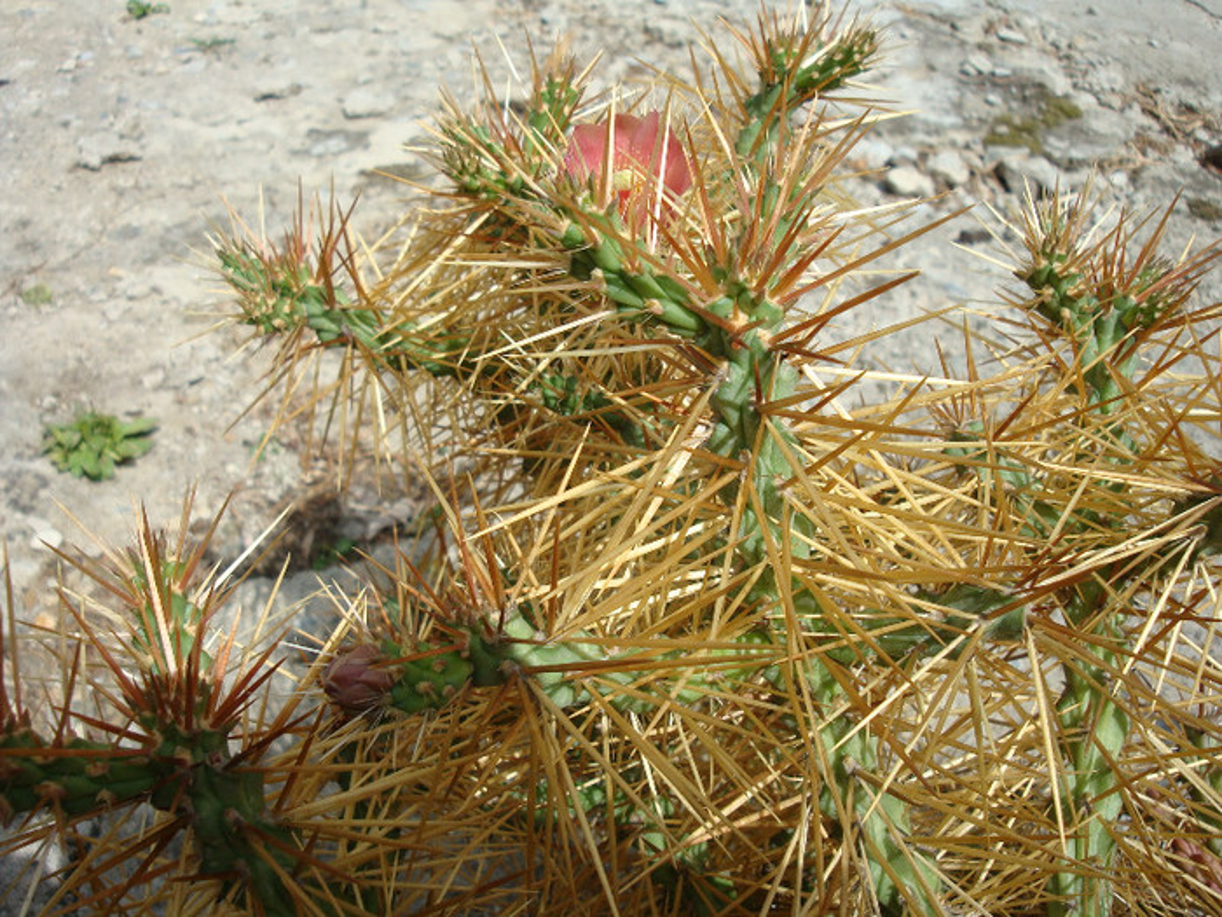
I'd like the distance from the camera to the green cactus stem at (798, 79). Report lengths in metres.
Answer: 0.381
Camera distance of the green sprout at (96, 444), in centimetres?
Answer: 62.1
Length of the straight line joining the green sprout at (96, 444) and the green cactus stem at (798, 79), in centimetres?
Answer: 41.8
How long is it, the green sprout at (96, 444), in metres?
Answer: 0.055
